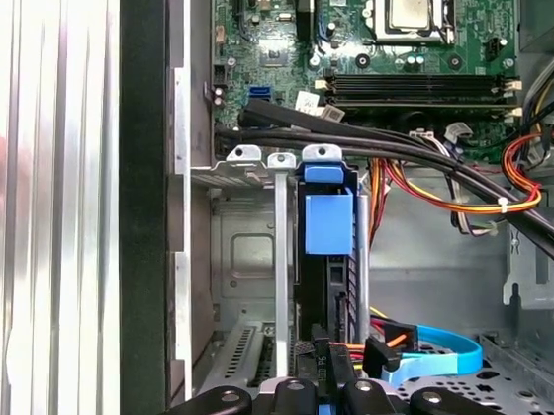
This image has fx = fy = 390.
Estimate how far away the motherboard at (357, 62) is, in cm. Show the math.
Physical size ≈ 24.3 cm
Edge pixels: (214, 62), (514, 62)
Apparent size = 514 - 214 = 300 px
Distance from the camera = focal length · physical size / apparent size = 390 · 24.3 / 300 = 31.6 cm
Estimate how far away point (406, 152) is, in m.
0.249
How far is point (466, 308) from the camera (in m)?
0.328
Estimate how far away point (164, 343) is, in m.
0.154
